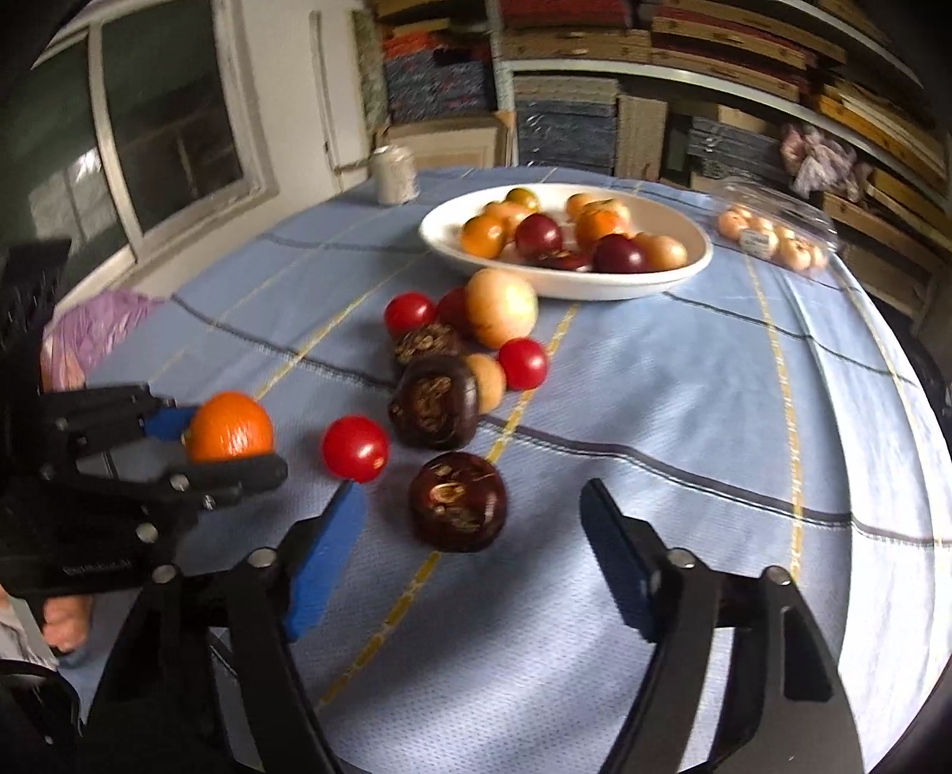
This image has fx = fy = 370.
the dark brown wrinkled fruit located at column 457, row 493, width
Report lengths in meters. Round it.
0.04
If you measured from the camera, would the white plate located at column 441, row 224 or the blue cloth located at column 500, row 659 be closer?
blue cloth
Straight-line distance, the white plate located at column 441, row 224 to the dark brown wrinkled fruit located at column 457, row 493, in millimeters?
275
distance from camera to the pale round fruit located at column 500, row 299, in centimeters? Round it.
19
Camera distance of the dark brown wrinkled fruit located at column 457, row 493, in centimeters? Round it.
13
